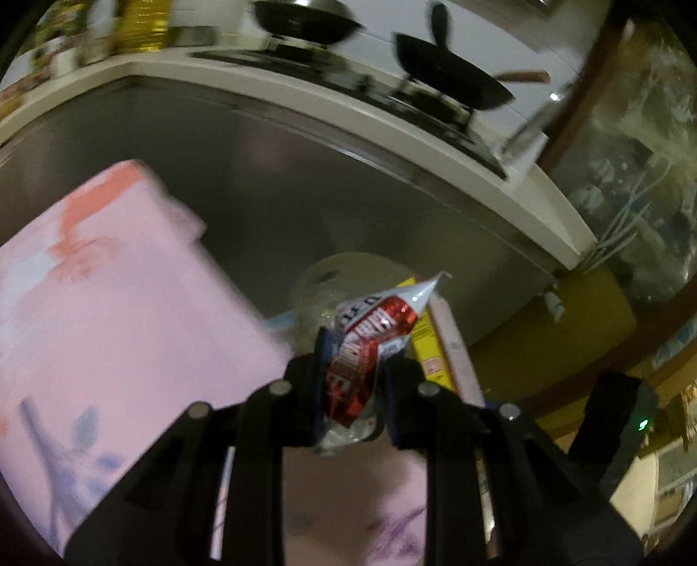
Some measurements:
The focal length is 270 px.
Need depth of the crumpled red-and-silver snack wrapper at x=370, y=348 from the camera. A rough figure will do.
The image puts the crumpled red-and-silver snack wrapper at x=370, y=348 at a depth of 9 cm.

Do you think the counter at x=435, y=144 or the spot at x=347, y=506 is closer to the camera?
Weighing the counter at x=435, y=144 against the spot at x=347, y=506 for camera distance, the nearer is the spot at x=347, y=506.

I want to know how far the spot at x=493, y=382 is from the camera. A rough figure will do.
The estimated depth of the spot at x=493, y=382 from the camera is 54 cm.

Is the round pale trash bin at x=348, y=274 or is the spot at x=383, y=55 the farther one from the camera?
Of the round pale trash bin at x=348, y=274 and the spot at x=383, y=55, the one with the larger depth is the spot at x=383, y=55.

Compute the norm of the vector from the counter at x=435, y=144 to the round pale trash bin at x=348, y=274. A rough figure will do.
The round pale trash bin at x=348, y=274 lies at a distance from the counter at x=435, y=144 of about 25 cm.

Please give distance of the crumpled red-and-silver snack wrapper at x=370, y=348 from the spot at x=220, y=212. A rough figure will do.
The crumpled red-and-silver snack wrapper at x=370, y=348 and the spot at x=220, y=212 are 61 cm apart.

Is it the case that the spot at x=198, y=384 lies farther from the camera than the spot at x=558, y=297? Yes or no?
no

